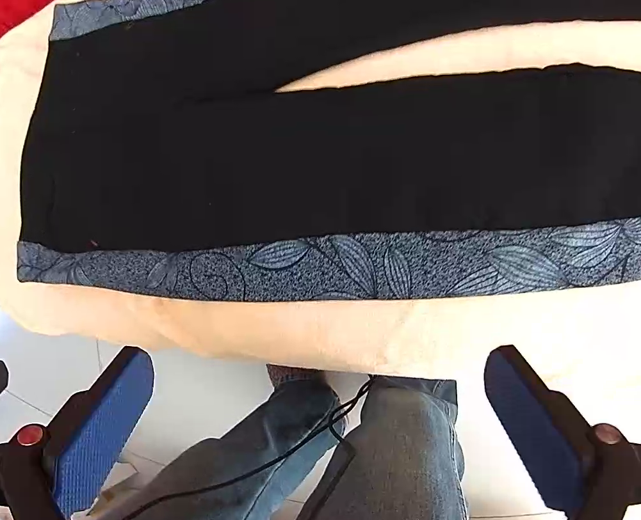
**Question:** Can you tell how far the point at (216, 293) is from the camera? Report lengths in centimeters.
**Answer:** Approximately 34.0 centimeters.

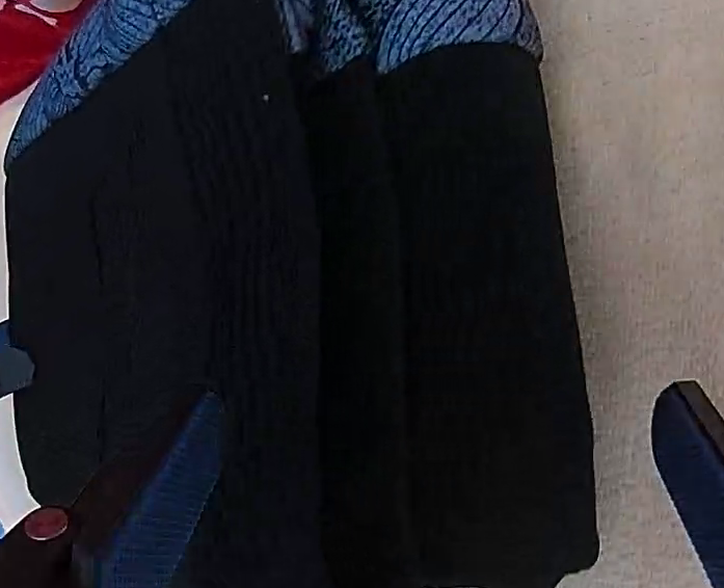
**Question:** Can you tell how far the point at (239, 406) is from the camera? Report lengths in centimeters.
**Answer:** Approximately 13.0 centimeters.

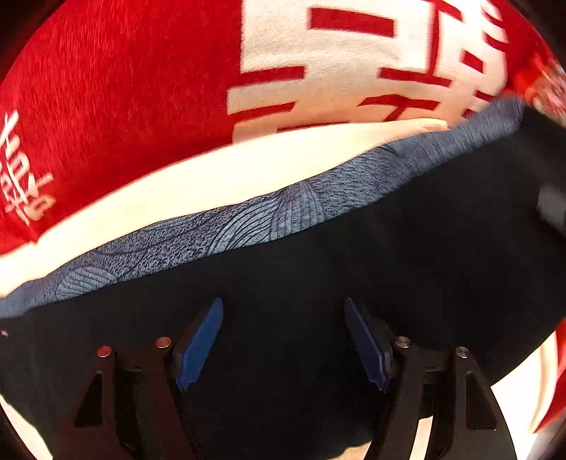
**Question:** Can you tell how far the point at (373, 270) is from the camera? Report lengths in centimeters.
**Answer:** Approximately 14.2 centimeters.

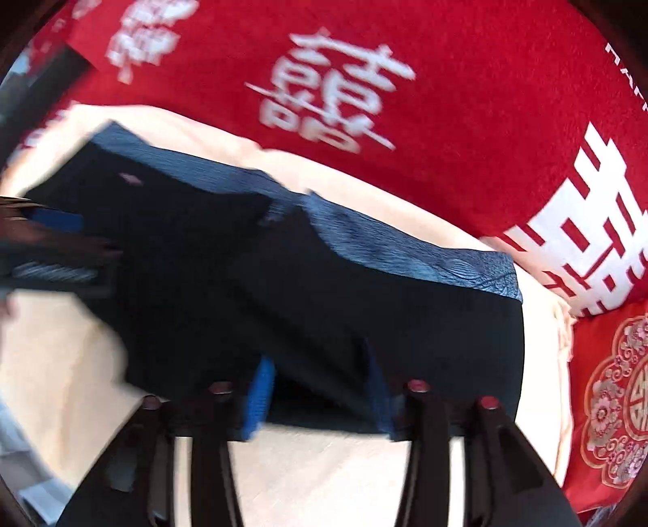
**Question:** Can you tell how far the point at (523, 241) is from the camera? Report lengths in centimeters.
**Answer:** Approximately 25.3 centimeters.

